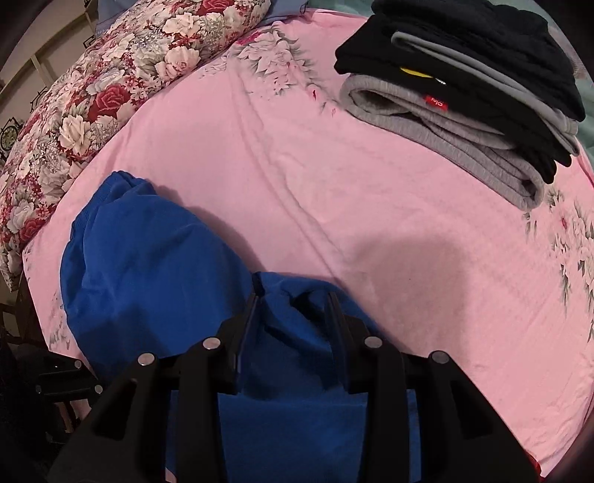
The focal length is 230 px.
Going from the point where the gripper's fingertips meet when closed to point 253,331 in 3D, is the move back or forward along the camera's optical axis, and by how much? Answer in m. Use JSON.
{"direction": "back", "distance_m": 0.034}

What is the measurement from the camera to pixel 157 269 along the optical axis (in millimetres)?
141

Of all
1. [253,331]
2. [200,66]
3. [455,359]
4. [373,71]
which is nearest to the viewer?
[253,331]

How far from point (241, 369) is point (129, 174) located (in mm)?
228

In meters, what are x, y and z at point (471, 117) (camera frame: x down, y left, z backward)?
(-0.110, -0.157, -0.133)

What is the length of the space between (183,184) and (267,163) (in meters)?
0.089

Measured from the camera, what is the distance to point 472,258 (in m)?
0.150

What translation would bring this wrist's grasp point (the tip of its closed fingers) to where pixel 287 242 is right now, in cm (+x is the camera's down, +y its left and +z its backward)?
(-3.7, 0.6, -4.4)

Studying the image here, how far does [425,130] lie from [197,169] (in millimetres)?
237

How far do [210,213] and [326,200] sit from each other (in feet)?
0.331

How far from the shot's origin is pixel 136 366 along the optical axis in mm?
57

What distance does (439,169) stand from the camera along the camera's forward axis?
18.3cm

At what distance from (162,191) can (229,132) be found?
98 millimetres

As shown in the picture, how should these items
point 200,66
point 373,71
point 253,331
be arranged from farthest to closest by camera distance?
point 200,66
point 373,71
point 253,331

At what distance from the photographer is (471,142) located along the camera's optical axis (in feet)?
0.529

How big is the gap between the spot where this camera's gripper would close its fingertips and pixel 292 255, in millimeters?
47

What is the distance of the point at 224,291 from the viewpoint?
0.129 metres

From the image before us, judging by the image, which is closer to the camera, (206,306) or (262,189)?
(206,306)

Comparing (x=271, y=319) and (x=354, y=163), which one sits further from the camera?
(x=354, y=163)

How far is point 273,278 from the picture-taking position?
14.0 centimetres

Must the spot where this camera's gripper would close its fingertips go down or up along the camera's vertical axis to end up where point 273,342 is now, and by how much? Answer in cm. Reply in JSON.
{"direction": "down", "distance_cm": 2.2}

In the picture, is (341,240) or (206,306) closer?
(206,306)

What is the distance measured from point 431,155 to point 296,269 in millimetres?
177

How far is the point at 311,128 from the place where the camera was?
21.6cm

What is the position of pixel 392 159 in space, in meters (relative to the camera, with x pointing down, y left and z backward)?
(-0.078, -0.093, -0.192)

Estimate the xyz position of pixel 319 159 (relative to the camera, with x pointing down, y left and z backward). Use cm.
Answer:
(-7.6, -2.4, -20.0)

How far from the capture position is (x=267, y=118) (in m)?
0.230
